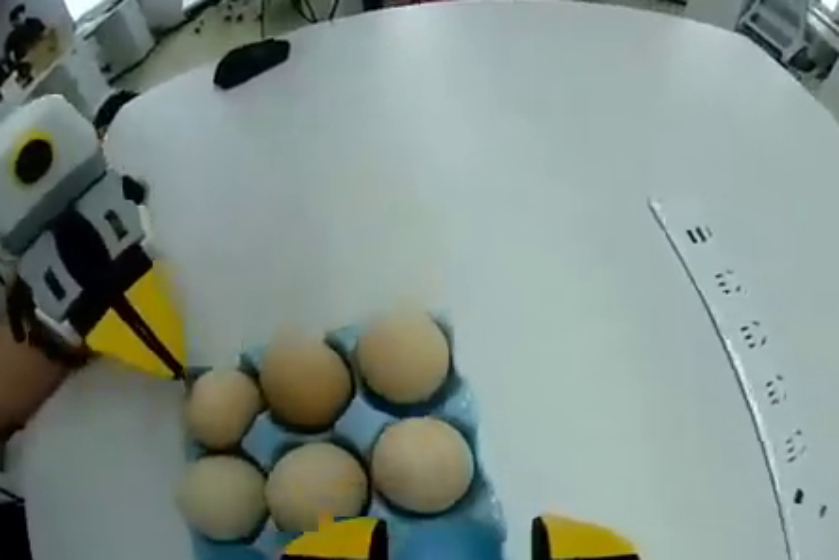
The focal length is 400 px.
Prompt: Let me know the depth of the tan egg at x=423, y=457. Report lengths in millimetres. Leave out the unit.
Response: 145

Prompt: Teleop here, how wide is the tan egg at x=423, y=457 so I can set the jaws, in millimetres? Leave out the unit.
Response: 40

